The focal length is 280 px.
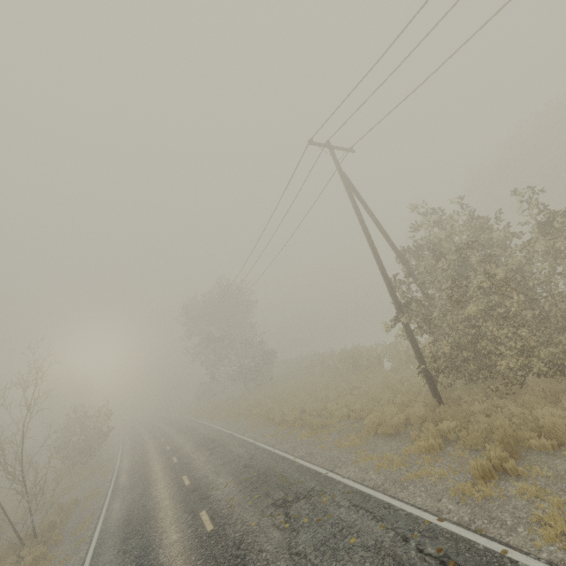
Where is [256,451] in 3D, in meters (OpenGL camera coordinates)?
(-1.24, -8.03, -13.49)

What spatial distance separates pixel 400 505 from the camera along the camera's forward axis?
6.49 meters

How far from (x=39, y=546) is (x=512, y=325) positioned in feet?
64.3

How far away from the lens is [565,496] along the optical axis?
530 centimetres

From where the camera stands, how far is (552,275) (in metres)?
9.27

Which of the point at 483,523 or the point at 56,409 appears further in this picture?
the point at 56,409

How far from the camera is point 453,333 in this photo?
11.0 m

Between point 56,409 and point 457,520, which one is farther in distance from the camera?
point 56,409

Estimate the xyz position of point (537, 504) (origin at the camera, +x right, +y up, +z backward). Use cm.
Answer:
(472, -411, -525)

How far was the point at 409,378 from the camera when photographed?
1493cm

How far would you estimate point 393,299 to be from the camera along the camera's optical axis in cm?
1145

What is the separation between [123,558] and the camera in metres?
8.77

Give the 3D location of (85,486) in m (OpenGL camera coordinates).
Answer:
(-14.63, -15.09, -20.95)

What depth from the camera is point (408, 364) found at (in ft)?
58.0

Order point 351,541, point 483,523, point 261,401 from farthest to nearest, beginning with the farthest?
point 261,401 → point 351,541 → point 483,523

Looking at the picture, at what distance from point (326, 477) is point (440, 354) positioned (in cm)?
589

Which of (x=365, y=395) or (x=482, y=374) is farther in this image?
(x=365, y=395)

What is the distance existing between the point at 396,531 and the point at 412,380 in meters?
10.0

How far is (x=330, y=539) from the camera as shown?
6.20 m

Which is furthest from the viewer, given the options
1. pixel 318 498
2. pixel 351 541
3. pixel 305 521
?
pixel 318 498

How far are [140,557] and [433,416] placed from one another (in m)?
10.2
